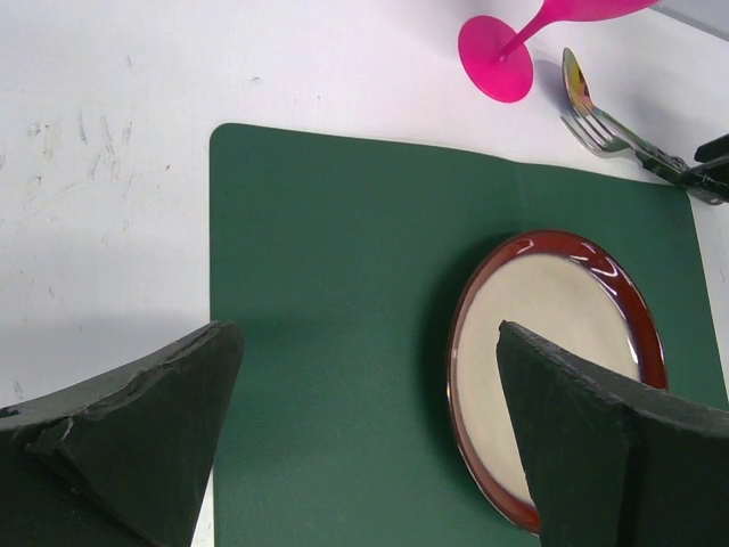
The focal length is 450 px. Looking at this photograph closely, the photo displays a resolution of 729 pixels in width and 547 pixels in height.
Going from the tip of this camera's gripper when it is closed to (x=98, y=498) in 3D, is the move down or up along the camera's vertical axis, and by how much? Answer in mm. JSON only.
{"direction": "down", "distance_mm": 19}

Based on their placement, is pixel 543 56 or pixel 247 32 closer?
pixel 247 32

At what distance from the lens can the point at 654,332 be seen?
1.115 feet

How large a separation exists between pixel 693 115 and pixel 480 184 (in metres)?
0.321

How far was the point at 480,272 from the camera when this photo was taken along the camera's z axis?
281 mm

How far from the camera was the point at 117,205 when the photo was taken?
0.223 m

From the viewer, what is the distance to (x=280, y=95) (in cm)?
27.1

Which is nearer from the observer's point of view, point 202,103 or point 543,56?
point 202,103

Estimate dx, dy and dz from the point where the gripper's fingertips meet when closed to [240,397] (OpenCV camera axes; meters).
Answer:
(-0.064, 0.044, 0.081)

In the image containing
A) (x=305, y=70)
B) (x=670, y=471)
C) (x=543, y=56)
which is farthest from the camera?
(x=543, y=56)

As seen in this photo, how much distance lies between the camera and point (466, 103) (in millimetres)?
335

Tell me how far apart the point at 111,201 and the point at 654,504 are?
24.2 cm

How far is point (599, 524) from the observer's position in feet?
0.271

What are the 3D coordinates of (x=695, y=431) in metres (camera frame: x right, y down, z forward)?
(0.046, 0.021, 0.062)

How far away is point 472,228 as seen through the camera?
1.030 feet

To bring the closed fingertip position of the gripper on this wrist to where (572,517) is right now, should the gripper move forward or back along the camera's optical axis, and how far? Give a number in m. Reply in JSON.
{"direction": "back", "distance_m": 0.056}

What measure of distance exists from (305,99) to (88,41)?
118mm

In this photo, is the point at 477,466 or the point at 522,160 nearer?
the point at 477,466

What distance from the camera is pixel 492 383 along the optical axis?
28.6 cm

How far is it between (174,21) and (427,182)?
0.180m

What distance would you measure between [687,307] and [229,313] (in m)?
0.402

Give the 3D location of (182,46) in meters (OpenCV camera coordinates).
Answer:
(-0.104, -0.132, 0.251)

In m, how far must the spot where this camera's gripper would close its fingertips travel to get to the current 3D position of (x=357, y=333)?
0.116

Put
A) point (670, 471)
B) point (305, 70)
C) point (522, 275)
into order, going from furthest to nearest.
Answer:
point (522, 275), point (305, 70), point (670, 471)

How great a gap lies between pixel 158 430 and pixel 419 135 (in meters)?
0.266

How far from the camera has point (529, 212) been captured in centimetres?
34.0

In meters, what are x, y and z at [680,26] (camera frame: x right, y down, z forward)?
(0.353, -0.280, 0.494)
